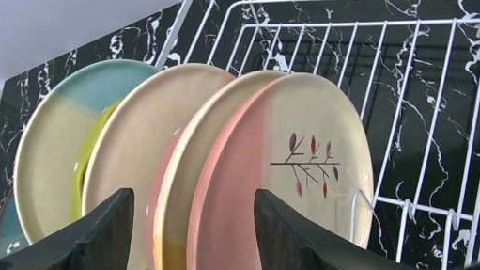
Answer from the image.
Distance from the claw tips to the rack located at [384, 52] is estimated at thirty-four centimetres.
